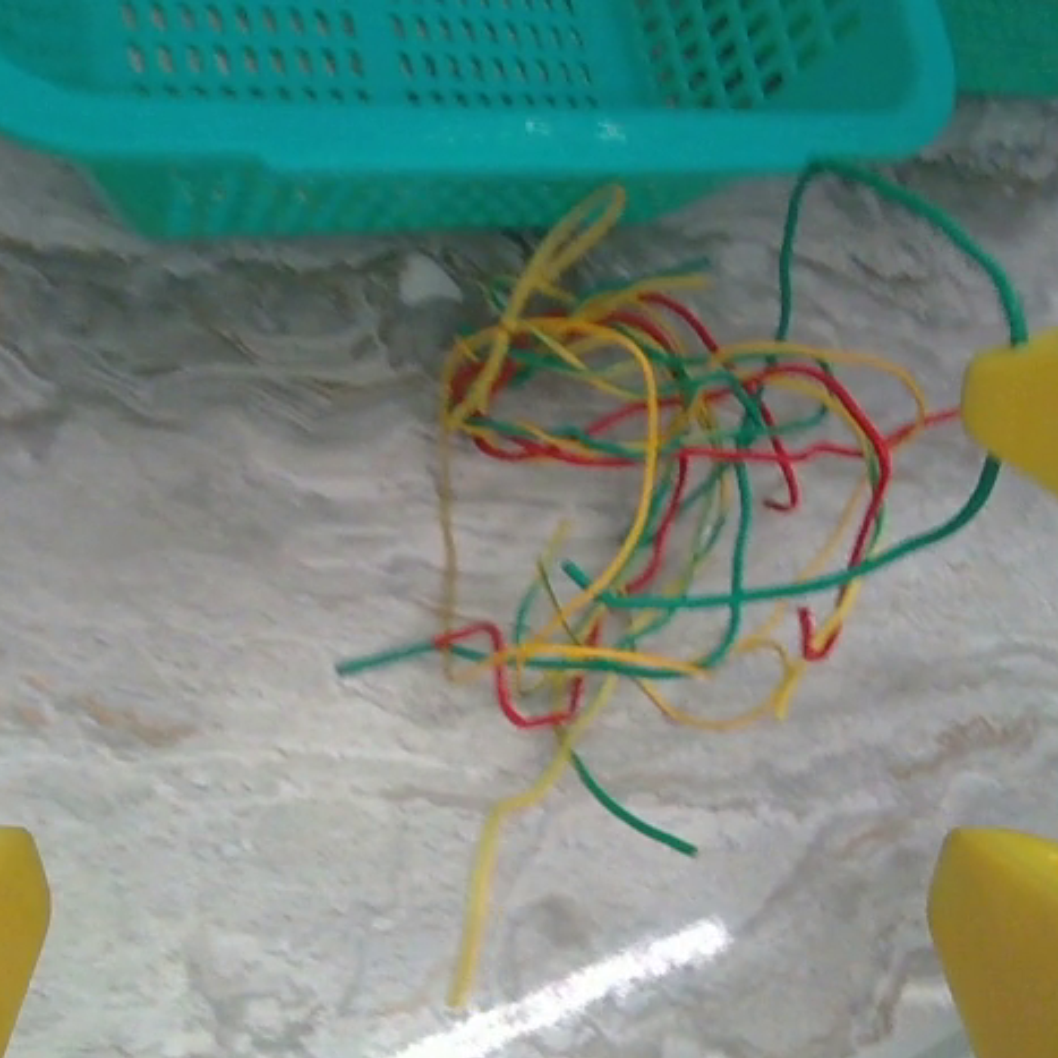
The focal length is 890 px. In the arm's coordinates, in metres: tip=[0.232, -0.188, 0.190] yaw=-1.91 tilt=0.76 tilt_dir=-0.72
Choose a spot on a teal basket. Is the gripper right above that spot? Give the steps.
Teal basket: at (420, 137)
Spot straight below the gripper: (282, 807)
Gap right in the image ≈ 0.007 m
Gap up in the image ≈ 0.142 m
Image right, in the arm's axes = (cos(yaw), sin(yaw)) = (cos(-1.91), sin(-1.91)) = (-0.333, -0.943)
Image up, in the arm's axes = (-sin(yaw), cos(yaw)) = (0.943, -0.333)
Move = gap right × image right + gap up × image up = 0.007 × (-0.333, -0.943) + 0.142 × (0.943, -0.333) = (0.132, -0.054) m
New position = tip + move = (0.232, -0.188) + (0.132, -0.054) = (0.364, -0.242) m
Distance to move = √(0.132² + (-0.054)²) = 0.143 m
Lined up (within 0.02 m)? 0.143 ≥ 0.02, so no
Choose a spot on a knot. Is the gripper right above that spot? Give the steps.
Knot: at (655, 451)
Spot straight below the gripper: (282, 807)
Gap right in the image ≈ 0.118 m
Gap up in the image ≈ 0.116 m
Image right, in the arm's axes = (cos(yaw), sin(yaw)) = (cos(-1.91), sin(-1.91)) = (-0.333, -0.943)
Image up, in the arm's axes = (-sin(yaw), cos(yaw)) = (0.943, -0.333)
Move = gap right × image right + gap up × image up = 0.118 × (-0.333, -0.943) + 0.116 × (0.943, -0.333) = (0.070, -0.150) m
New position = tip + move = (0.232, -0.188) + (0.070, -0.150) = (0.302, -0.338) m
Distance to move = √(0.070² + (-0.150)²) = 0.166 m
Lined up (within 0.02 m)? 0.166 ≥ 0.02, so no
